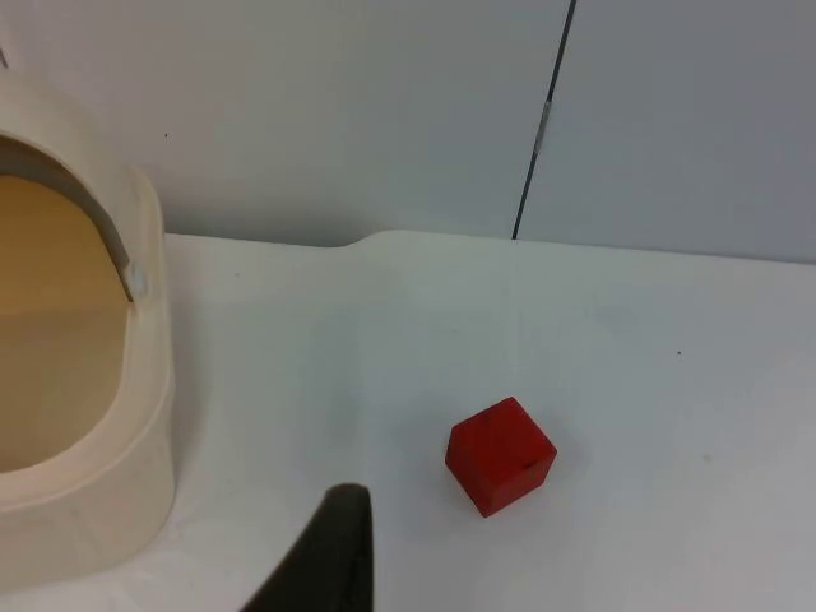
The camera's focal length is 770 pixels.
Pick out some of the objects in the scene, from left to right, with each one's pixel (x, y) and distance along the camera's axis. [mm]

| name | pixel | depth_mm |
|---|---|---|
| cream plastic container | [91, 505] | 405 |
| red cube | [497, 454] | 499 |

